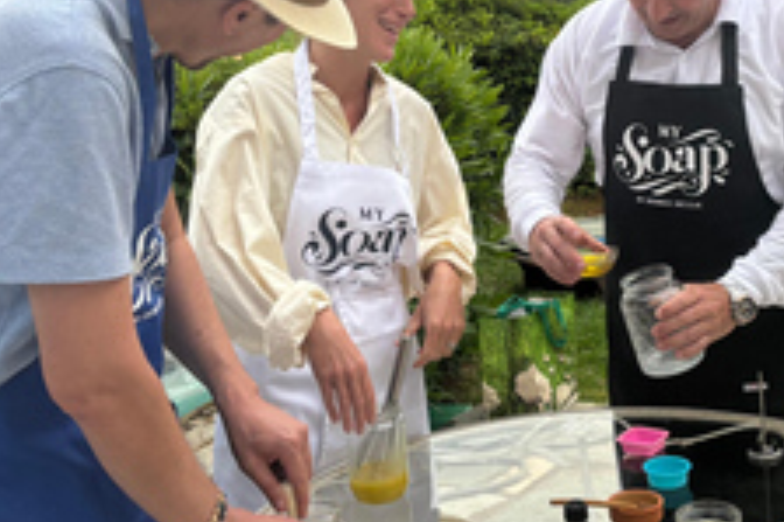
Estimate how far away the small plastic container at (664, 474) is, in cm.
229.1
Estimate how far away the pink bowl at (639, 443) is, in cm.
245.9
